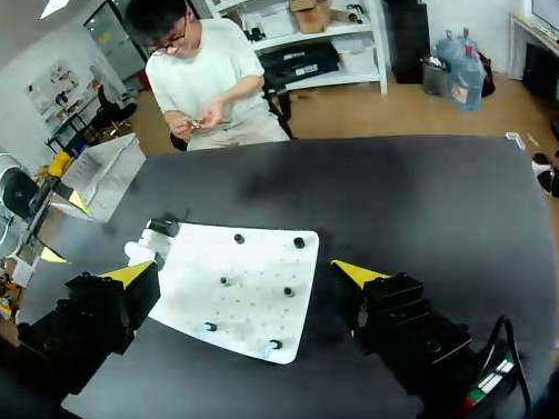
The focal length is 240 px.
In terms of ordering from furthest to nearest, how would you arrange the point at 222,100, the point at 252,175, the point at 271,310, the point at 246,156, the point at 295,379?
1. the point at 222,100
2. the point at 246,156
3. the point at 252,175
4. the point at 271,310
5. the point at 295,379

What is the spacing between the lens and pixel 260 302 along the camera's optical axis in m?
0.255

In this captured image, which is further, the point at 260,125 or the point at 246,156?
the point at 260,125

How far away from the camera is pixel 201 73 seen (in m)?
0.771

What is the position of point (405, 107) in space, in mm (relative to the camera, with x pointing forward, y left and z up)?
(1433, -946, 710)

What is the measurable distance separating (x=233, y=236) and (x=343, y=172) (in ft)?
0.594

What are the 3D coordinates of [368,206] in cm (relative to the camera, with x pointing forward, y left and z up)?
(29.2, -11.6, 0.2)

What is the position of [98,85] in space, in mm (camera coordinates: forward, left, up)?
(3113, 3526, 2389)

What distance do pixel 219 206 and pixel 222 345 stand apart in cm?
21.4

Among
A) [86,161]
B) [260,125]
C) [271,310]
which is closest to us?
[271,310]

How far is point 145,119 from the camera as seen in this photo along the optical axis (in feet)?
8.993

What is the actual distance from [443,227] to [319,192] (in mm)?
179

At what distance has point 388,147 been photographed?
0.334m

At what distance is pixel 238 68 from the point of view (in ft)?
2.639

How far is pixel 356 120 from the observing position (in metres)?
1.494

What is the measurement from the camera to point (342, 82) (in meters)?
1.661

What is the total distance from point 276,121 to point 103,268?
83.2 centimetres

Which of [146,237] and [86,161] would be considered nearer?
[146,237]

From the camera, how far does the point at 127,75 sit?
11.561 feet

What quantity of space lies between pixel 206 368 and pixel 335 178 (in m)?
0.305

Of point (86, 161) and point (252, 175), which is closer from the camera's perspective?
point (252, 175)

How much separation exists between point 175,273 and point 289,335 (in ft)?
0.601

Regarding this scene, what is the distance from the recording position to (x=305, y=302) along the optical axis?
9.52 inches
